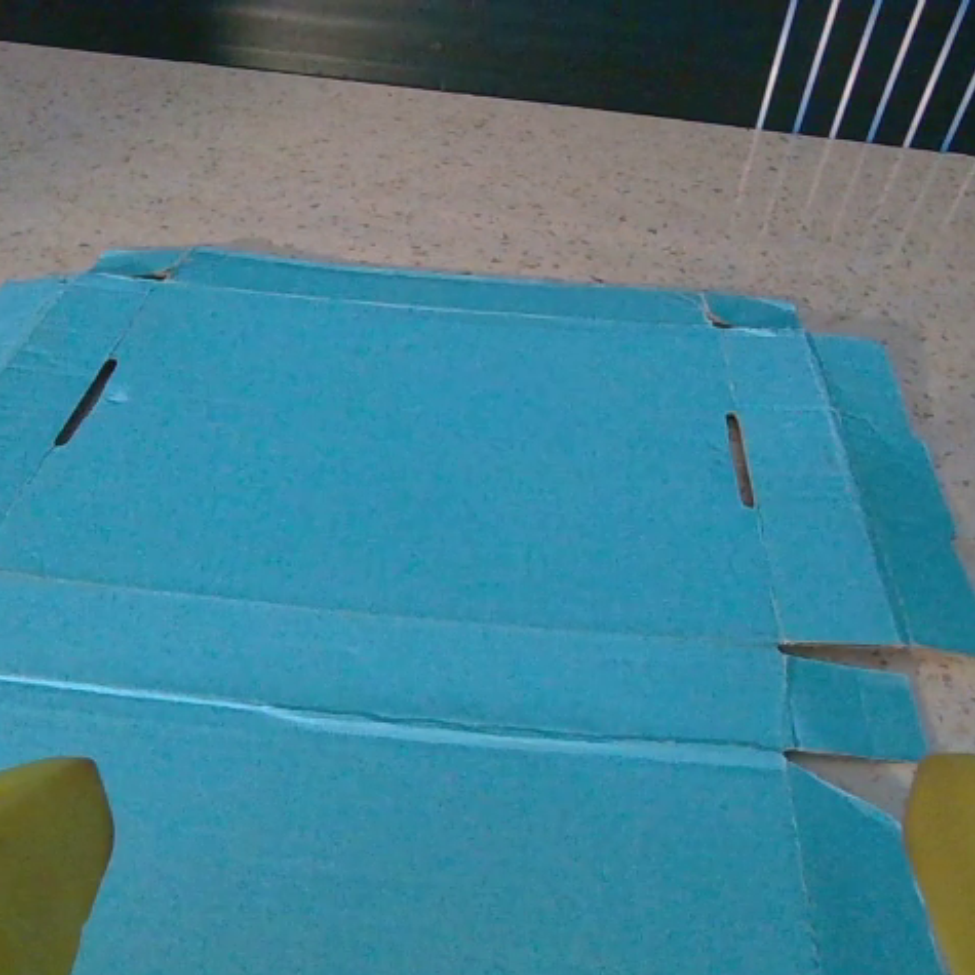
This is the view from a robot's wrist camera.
Input: Robot self-check: advance 300 mm in gripper direction; still short of the paper box at (432, 473)? Yes or no?
Output: No
Input: Q: lateral offset of the paper box at (432, 473) from the end effector's fingertips. Answer in a sentence.
Output: I'd say 20 mm to the left.
